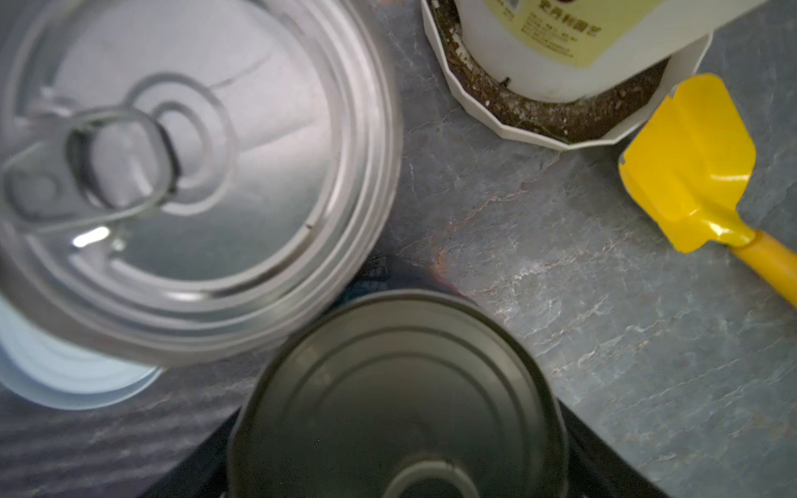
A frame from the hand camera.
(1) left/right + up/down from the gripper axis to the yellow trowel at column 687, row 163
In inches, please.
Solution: right by 6 in, then up by 2 in
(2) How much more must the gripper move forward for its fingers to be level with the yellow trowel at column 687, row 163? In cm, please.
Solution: 10 cm
